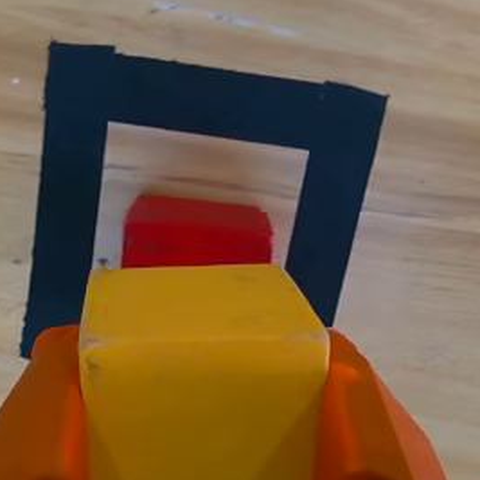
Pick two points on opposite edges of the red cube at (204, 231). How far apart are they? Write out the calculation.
True size: about 4.3 cm
Edges: (124, 231), (272, 231)
Size in pixels = 272 - 124 = 148 px
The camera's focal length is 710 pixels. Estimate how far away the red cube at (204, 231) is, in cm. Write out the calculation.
Distance from the camera = focal length * true size / size in pixels = 710 * 4.3 / 148 = 20.6 cm
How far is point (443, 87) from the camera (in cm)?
20.9
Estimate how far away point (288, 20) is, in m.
0.205
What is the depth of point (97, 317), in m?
0.127
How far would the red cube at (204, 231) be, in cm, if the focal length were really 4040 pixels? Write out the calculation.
Distance from the camera = focal length * true size / size in pixels = 4040 * 4.3 / 148 = 117.4 cm
